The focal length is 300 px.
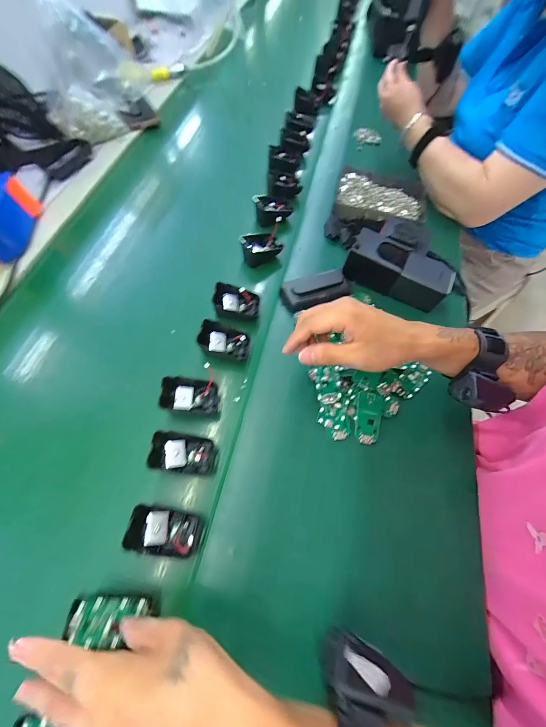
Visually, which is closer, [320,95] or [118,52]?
[118,52]

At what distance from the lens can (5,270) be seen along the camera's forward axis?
474mm

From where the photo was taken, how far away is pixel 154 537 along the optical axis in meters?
0.31

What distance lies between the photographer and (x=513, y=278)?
73.2cm

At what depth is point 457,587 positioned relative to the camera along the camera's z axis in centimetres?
33.1

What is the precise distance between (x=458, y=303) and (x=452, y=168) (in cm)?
26.0

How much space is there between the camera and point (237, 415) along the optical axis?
0.39m

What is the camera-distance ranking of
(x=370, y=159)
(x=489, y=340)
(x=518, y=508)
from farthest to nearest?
(x=370, y=159)
(x=489, y=340)
(x=518, y=508)

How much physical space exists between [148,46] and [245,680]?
154.6 cm

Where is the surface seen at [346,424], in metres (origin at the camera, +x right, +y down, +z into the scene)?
(0.092, 0.077, 0.374)

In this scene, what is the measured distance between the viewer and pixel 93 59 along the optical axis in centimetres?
58.2

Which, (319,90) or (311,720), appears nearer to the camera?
(311,720)

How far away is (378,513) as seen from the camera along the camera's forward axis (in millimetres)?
388

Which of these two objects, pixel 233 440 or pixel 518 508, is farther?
pixel 233 440

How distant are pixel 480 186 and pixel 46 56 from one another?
0.85 meters

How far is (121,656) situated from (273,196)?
2.051ft

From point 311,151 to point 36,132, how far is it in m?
0.60

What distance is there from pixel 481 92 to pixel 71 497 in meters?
1.14

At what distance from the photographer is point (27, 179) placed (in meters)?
0.54

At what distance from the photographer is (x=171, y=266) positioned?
3.686ft

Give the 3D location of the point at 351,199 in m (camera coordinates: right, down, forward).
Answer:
(0.145, -0.304, 0.550)

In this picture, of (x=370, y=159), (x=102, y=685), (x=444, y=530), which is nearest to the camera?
(x=102, y=685)

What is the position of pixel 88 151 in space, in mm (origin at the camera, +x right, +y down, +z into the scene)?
(-377, -432, 606)
